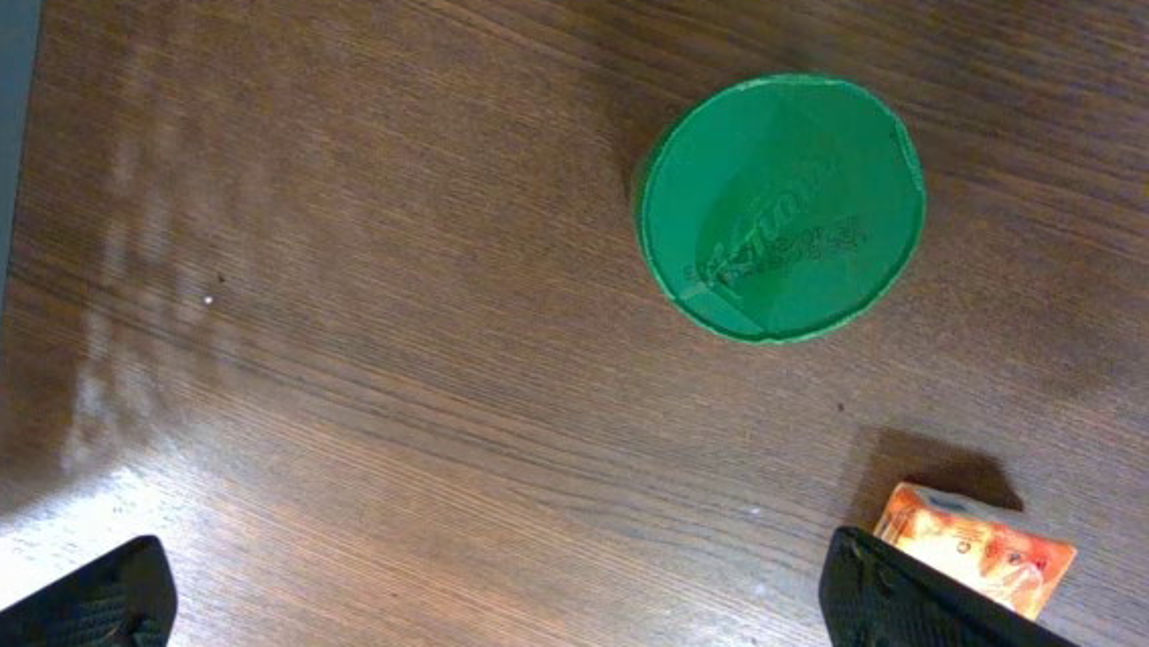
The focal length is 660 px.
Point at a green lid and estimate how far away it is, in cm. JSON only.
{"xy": [781, 181], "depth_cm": 15.6}
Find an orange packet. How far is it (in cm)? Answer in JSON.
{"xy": [939, 526], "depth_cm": 23.0}
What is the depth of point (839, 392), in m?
0.250
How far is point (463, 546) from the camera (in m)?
0.295
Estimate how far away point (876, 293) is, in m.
0.159
